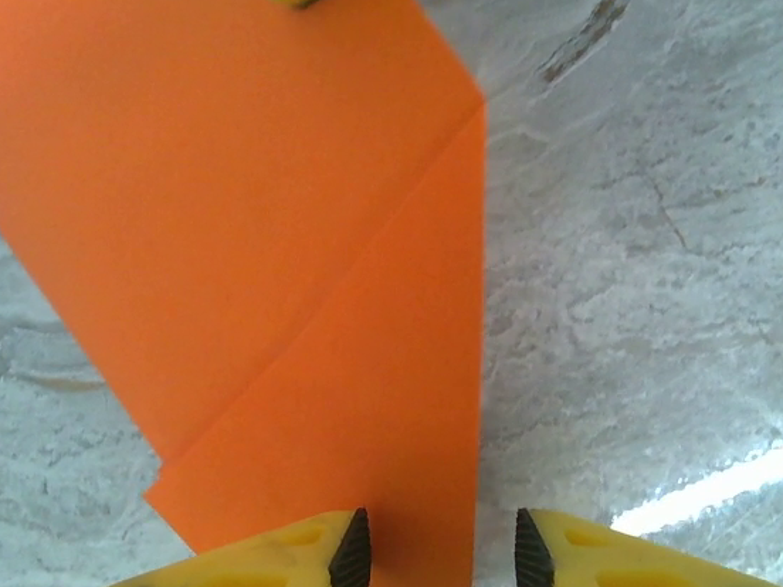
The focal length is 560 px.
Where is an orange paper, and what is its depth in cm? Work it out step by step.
Location: (233, 180)
Endpoints: (71, 330), (480, 330)
Size in the image = 480 - 71 = 409 px
Actual size ≈ 9.3 cm
Distance = focal length × actual size / size in the image = 560 × 9.3 / 409 = 12.7 cm
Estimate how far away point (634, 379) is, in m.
0.115
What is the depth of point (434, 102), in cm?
11.7
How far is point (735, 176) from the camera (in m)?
0.113
